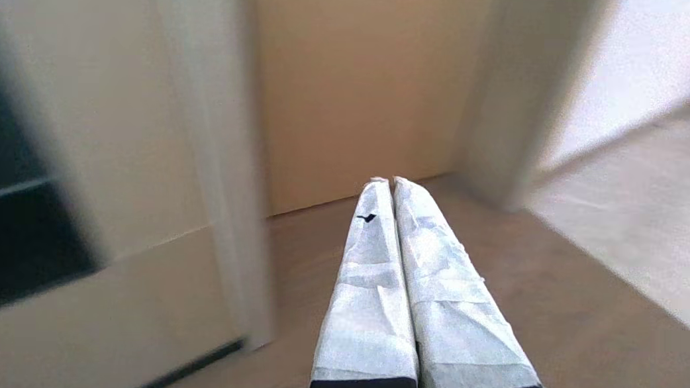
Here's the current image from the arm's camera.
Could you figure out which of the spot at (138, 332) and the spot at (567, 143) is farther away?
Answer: spot at (567, 143)
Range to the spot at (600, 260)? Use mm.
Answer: 1189
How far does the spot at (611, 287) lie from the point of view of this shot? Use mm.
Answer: 1116
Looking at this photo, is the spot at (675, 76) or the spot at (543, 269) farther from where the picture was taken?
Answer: spot at (675, 76)
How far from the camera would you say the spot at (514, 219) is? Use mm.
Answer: 1302
